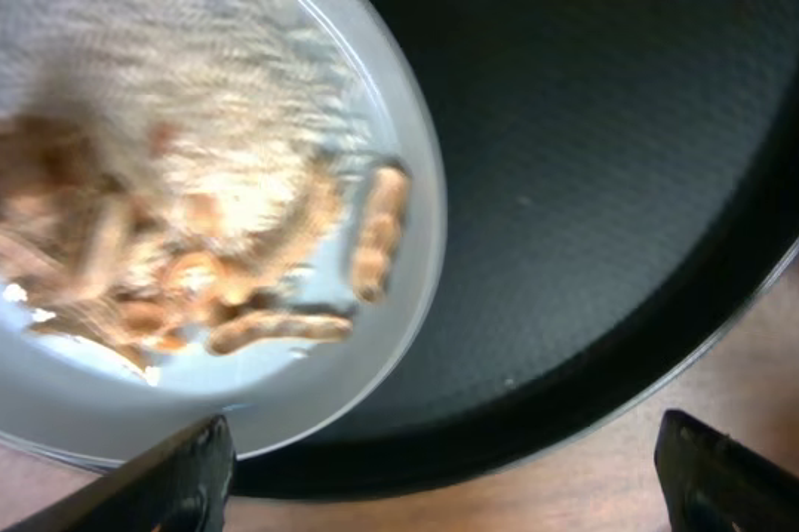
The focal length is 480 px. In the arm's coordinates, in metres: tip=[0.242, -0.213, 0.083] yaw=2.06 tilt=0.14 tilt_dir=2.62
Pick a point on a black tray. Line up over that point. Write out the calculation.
Black tray: at (657, 125)
Spot straight below the gripper: (420, 280)
Error right in the image ≈ 0.084 m
Error up in the image ≈ 0.052 m
Image right, in the arm's axes = (cos(yaw), sin(yaw)) = (cos(2.06), sin(2.06)) = (-0.470, 0.883)
Image up, in the arm's axes = (-sin(yaw), cos(yaw)) = (-0.883, -0.470)
Move = error right × image right + error up × image up = 0.084 × (-0.470, 0.883) + 0.052 × (-0.883, -0.470) = (-0.085, 0.050) m
Target = tip + move = (0.242, -0.213) + (-0.085, 0.050) = (0.157, -0.163) m
Length of the move = √((-0.085)² + 0.050²) = 0.099 m
Lined up already (within 0.02 m)? 0.099 ≥ 0.02, so no
